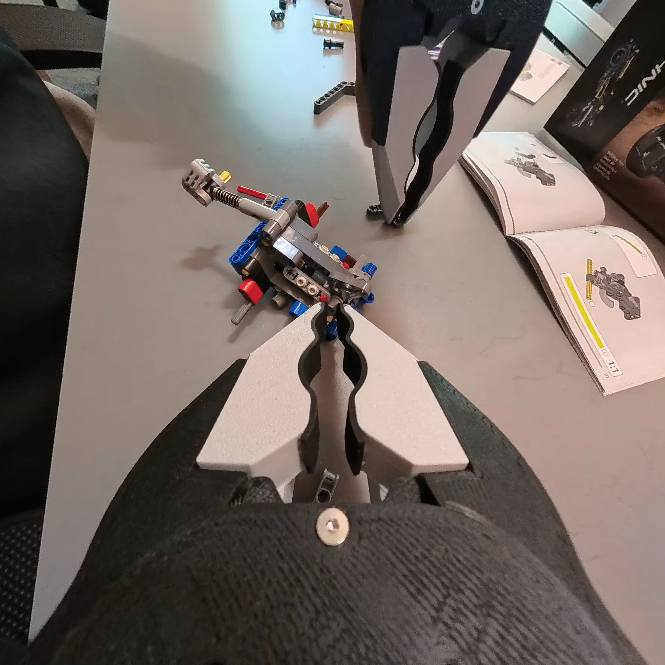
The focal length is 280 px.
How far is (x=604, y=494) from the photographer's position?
156 millimetres

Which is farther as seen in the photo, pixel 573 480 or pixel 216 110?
pixel 216 110

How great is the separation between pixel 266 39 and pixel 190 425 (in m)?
0.42

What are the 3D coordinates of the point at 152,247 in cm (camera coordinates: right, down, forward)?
(-11.8, -5.6, 18.4)

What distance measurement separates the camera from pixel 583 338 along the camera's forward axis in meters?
0.20

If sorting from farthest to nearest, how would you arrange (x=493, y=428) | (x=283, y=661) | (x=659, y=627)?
(x=659, y=627)
(x=493, y=428)
(x=283, y=661)

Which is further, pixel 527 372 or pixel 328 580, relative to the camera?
pixel 527 372

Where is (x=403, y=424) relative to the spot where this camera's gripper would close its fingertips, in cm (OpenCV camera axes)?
(1.9, 3.9, -8.0)

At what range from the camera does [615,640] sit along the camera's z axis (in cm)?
4.1

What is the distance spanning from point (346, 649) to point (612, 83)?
1.362 ft

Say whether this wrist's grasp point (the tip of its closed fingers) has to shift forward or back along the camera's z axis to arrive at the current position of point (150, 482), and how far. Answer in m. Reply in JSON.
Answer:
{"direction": "back", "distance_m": 0.093}

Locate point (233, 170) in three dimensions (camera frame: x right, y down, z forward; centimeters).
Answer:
(-7.9, -12.9, 22.2)

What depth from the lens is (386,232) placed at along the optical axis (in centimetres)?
21.7

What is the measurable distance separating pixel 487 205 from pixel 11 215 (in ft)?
1.07

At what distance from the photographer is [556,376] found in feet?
0.60

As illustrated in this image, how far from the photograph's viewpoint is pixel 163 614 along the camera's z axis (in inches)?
1.58

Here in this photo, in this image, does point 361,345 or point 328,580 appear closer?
point 328,580

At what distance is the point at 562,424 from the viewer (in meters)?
0.17

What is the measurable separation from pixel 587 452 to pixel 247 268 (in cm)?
22.2

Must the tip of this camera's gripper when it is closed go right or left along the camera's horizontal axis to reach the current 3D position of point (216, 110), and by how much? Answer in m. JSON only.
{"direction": "left", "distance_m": 0.104}

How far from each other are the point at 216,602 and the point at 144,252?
0.20 meters

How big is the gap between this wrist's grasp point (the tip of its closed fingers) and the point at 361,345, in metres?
0.06

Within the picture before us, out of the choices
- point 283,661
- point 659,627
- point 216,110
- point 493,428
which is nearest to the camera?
point 283,661

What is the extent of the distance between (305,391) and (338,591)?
0.05 metres

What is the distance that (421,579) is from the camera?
0.04m

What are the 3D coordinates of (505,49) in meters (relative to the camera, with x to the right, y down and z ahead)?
(0.087, -0.143, 0.141)

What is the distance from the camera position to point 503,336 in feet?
0.63
